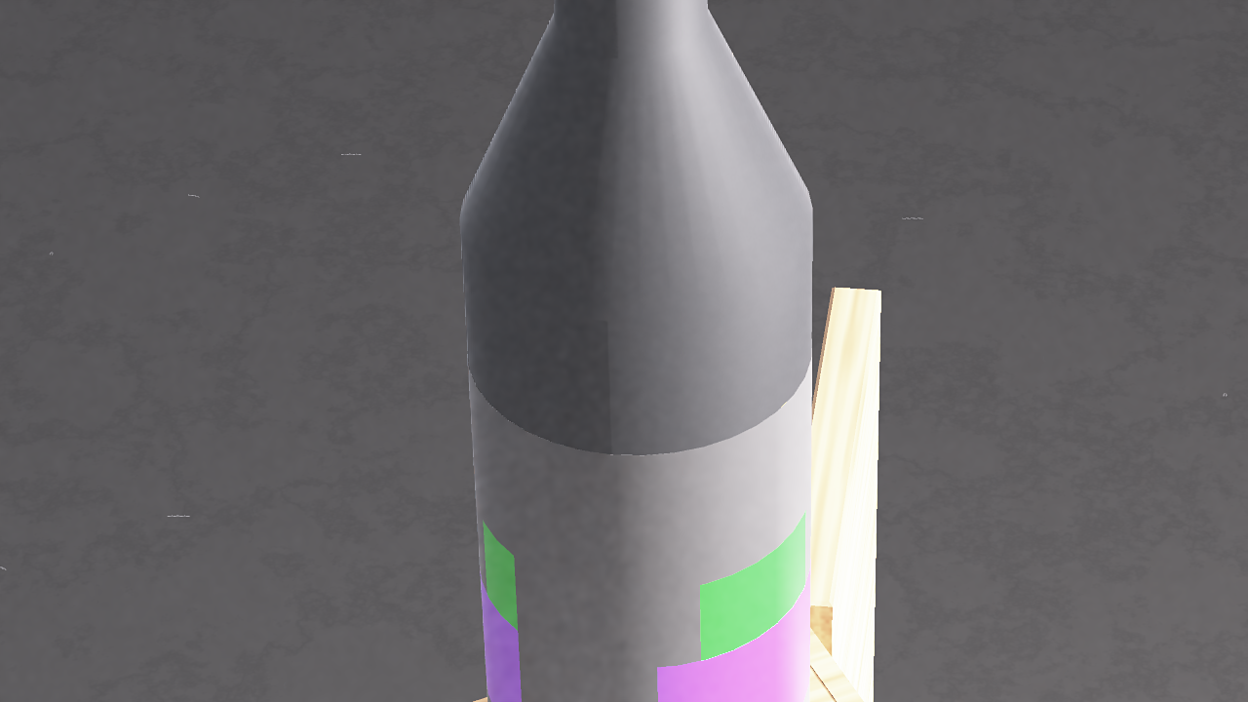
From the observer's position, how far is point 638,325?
0.856 m

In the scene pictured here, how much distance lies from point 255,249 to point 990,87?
39.7 cm

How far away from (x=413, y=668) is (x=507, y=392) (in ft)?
3.072

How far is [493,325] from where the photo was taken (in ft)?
2.873

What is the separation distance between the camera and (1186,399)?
1943 mm

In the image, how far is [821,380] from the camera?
3.729 ft

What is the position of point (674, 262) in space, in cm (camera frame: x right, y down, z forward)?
(1.0, -1.8, 85.3)

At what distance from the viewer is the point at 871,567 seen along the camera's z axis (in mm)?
1213

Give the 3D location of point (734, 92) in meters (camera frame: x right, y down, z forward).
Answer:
(0.023, -0.054, 0.857)

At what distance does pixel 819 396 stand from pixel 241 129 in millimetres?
1044

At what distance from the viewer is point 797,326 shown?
883mm

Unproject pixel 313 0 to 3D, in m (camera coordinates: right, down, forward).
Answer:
(-0.168, -0.190, 2.231)

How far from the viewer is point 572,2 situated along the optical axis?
839 mm

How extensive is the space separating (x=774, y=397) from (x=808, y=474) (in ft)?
0.131

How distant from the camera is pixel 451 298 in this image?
201.8 cm

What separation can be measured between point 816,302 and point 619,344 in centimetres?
115.4

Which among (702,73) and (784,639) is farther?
(784,639)

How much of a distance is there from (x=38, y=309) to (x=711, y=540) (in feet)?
3.823

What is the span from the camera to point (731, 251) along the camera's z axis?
0.858m
